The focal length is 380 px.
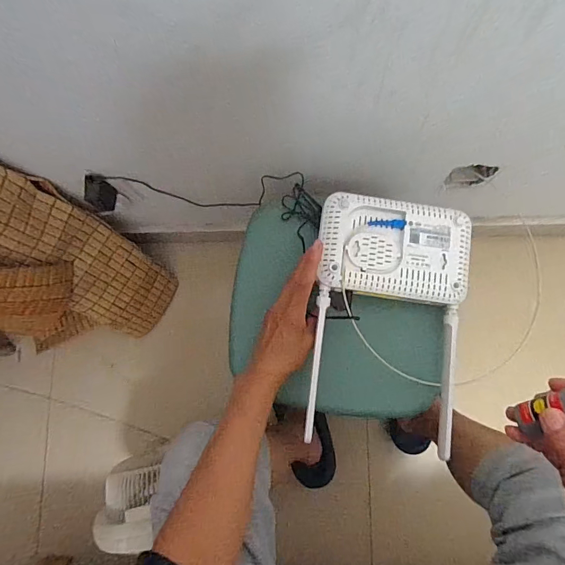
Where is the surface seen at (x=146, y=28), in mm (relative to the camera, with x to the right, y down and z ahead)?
(-238, -446, 661)

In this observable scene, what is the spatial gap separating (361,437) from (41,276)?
2.471ft

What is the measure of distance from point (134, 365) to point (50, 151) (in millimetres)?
548

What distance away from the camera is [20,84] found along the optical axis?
0.57m

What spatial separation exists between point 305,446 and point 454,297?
47.5cm

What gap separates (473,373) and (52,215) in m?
1.06

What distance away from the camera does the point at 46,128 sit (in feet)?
2.00

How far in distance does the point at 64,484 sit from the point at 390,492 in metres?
0.79

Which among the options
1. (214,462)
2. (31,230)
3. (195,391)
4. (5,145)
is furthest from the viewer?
(195,391)

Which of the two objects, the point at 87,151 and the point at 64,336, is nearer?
the point at 87,151

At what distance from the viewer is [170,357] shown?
995 millimetres

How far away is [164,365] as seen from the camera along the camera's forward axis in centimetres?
98.7

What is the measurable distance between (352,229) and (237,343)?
0.21 metres

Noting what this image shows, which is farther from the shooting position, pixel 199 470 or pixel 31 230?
pixel 31 230

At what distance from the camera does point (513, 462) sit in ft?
1.58

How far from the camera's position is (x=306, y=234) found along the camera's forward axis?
50.4cm

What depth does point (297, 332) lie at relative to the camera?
0.42 metres

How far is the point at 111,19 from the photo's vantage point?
62.7cm

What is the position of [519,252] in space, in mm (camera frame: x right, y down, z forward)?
(603, -76, 958)

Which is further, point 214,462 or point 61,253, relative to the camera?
point 61,253

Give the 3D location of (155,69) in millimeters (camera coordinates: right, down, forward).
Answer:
(-233, -392, 692)

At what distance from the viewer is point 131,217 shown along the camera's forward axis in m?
0.77

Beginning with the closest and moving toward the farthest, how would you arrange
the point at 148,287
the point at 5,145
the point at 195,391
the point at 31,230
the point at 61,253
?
the point at 5,145, the point at 31,230, the point at 61,253, the point at 148,287, the point at 195,391
